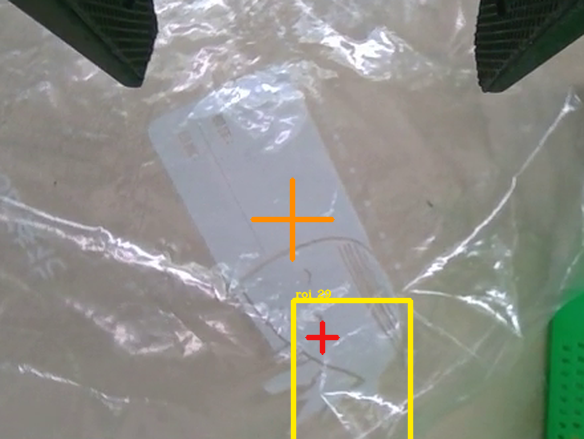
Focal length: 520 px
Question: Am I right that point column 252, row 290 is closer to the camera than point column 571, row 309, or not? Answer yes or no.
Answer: Yes.

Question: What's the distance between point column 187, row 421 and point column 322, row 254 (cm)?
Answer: 9.5

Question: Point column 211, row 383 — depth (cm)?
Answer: 22.7

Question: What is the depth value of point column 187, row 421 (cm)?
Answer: 22.3

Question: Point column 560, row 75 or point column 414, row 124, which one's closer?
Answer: point column 414, row 124

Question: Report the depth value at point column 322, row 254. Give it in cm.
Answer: 24.9

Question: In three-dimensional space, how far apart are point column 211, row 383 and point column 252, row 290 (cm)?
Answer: 4.4

